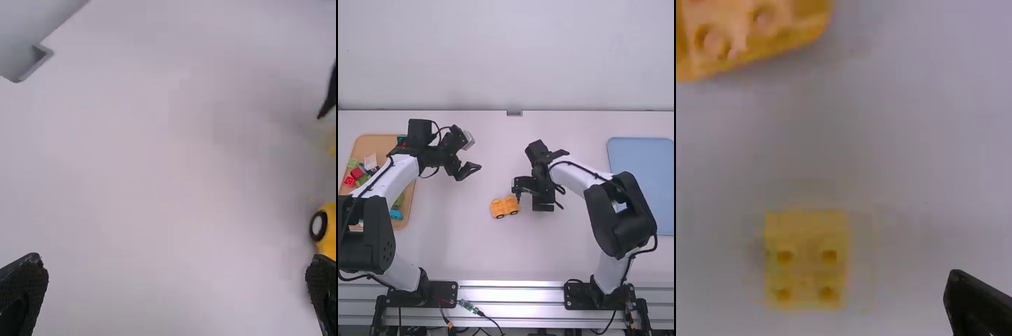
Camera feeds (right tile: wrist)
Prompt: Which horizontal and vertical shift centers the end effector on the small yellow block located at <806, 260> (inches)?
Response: Right 0.0 in, up 0.1 in.

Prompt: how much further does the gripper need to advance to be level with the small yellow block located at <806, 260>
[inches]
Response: 0.4 in.

